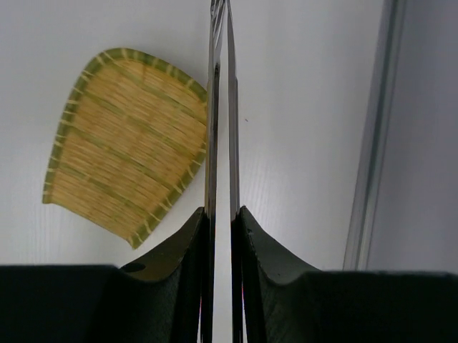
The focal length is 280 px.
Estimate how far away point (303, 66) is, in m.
0.35
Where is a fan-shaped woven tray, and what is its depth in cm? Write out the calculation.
Position in the image: (129, 148)
Endpoints: (89, 220), (168, 63)
Apparent span = √((168 − 89)² + (220 − 63)²) = 176 px
Real span ≈ 20.7 cm
Distance = focal length × real span / apparent span = 280 × 20.7 / 176 = 32.9 cm
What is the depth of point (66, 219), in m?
0.36
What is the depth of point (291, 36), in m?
0.34
